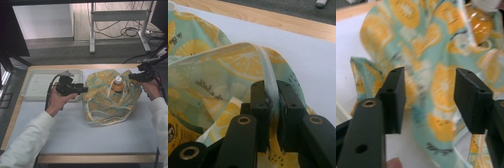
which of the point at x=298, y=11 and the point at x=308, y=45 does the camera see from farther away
point at x=298, y=11
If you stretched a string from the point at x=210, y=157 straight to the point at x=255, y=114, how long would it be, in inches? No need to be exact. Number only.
1
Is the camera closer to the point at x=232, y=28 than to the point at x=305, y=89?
no
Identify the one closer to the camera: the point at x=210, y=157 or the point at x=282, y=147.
point at x=210, y=157
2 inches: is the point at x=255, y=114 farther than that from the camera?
yes
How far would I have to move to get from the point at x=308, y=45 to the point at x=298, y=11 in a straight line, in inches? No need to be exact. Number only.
44
